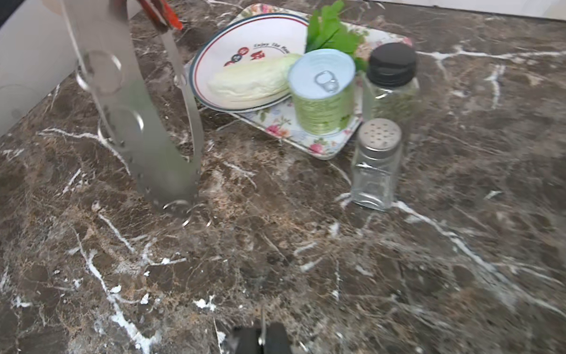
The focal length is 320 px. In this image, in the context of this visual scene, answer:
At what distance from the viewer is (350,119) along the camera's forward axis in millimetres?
377

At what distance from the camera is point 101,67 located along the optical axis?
0.160 meters

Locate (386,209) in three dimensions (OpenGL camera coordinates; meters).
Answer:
(0.101, -0.029, -0.319)

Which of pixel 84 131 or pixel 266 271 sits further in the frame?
pixel 84 131

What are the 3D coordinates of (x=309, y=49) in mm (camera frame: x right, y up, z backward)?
(31, 147, -386)

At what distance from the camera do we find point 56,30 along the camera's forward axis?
0.595 metres

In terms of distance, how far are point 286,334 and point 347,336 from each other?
52mm

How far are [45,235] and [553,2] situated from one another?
725mm

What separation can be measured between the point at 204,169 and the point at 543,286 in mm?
345

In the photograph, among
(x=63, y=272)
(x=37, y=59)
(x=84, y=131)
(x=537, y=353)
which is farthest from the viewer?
(x=37, y=59)

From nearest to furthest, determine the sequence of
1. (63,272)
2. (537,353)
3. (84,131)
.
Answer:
(537,353), (63,272), (84,131)

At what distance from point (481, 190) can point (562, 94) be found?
15.2 cm

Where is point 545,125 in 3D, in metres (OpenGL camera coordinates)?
(0.269, 0.050, -0.341)

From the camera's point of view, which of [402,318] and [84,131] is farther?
[84,131]

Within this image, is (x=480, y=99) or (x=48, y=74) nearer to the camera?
(x=480, y=99)

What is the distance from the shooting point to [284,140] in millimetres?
376

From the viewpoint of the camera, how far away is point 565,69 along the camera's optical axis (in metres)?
0.373

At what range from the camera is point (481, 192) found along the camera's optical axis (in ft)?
1.040

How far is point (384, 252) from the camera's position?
30.4cm

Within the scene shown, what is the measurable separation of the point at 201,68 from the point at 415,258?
0.377 meters

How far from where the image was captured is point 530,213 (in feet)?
0.982

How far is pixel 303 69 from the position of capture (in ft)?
1.182

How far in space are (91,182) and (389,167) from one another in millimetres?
385
